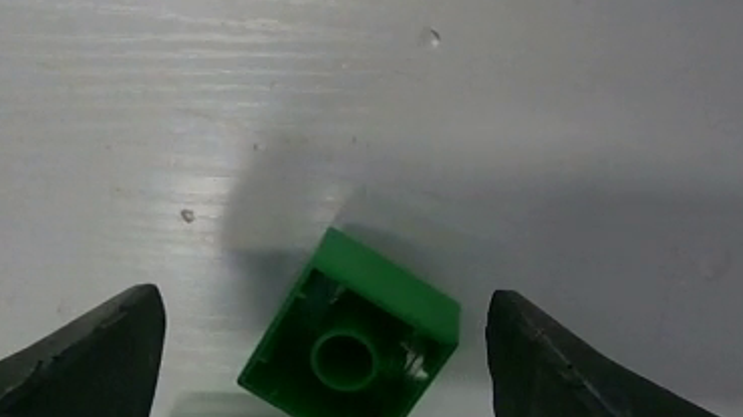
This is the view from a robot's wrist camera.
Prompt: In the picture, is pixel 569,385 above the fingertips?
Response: No

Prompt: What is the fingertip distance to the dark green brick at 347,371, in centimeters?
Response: Around 1.4 centimeters

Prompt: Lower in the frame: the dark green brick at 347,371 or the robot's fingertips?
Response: The dark green brick at 347,371

